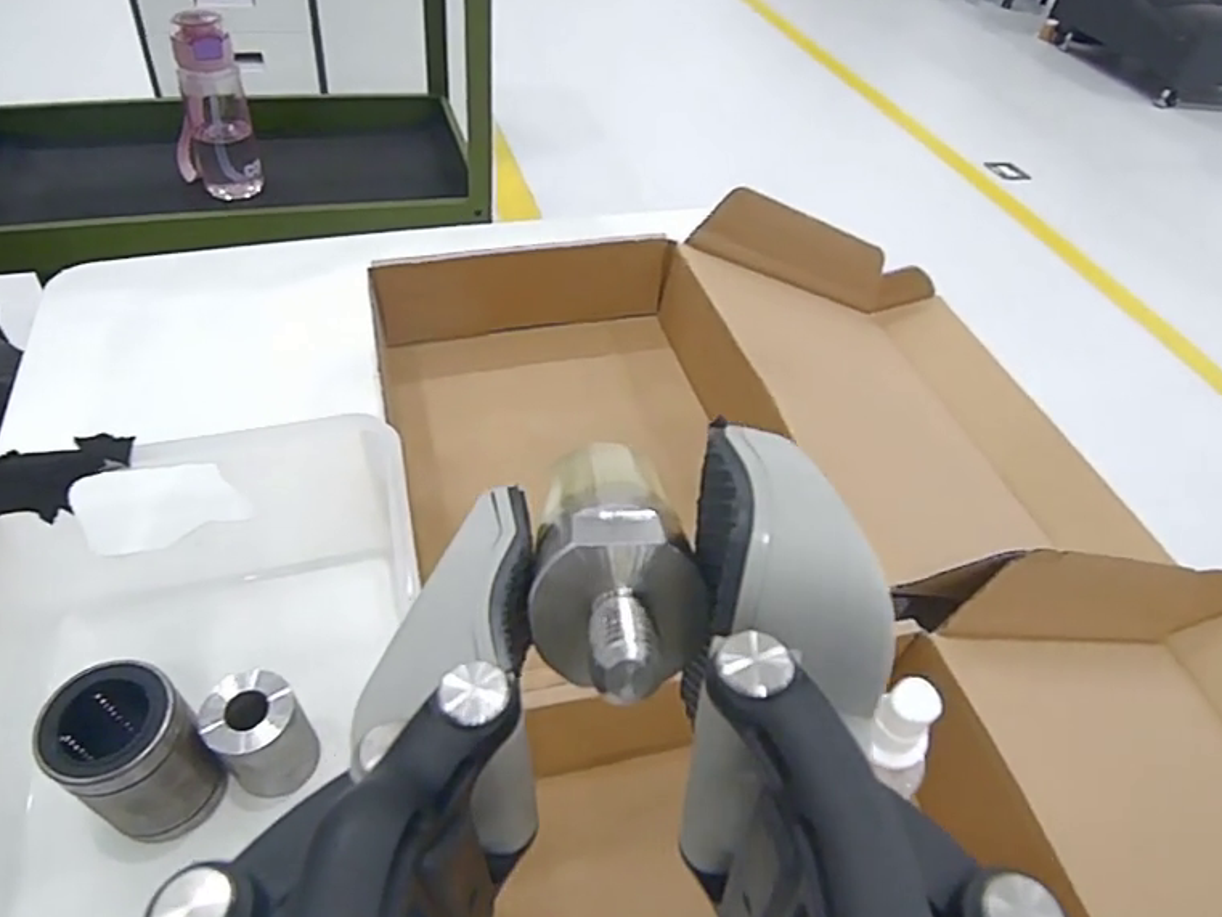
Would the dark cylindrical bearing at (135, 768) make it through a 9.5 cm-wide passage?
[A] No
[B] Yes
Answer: [B] Yes
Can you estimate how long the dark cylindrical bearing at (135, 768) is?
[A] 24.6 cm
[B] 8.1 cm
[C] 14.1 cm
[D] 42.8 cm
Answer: [B] 8.1 cm
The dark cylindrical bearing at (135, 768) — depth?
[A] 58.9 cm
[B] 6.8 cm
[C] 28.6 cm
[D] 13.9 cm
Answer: [C] 28.6 cm
